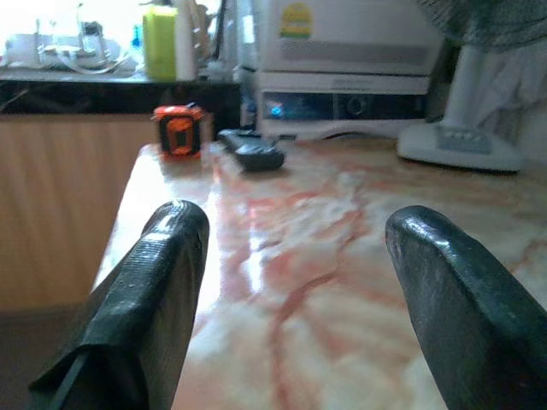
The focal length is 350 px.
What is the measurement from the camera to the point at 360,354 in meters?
0.24

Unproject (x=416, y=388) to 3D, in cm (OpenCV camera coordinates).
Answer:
(8.5, 11.5, 21.8)

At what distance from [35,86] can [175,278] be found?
103.8 centimetres

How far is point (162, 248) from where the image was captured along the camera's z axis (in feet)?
0.25

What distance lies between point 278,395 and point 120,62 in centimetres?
119.6

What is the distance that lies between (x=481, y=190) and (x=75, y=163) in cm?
97.1

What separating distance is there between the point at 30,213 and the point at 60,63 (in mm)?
506

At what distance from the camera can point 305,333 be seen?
257 mm

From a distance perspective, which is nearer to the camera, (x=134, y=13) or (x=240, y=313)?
(x=240, y=313)

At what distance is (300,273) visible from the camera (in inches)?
12.83

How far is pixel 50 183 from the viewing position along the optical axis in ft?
3.11

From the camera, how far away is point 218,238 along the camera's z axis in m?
0.38

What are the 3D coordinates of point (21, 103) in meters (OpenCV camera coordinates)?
(-0.654, -0.256, 0.870)

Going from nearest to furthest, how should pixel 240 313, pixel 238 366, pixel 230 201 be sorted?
pixel 238 366 < pixel 240 313 < pixel 230 201

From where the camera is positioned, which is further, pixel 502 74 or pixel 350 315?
pixel 502 74

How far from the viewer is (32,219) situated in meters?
0.97

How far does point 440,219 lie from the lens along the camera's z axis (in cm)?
9.2

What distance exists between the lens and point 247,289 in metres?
0.30

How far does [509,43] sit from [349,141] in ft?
1.13

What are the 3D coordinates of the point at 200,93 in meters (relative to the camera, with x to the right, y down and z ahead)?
(-0.220, -0.307, 0.955)

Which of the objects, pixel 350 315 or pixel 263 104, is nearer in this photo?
pixel 350 315

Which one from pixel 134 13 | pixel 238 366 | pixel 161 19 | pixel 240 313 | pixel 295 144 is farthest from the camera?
pixel 134 13

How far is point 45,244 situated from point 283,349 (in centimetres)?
102.6
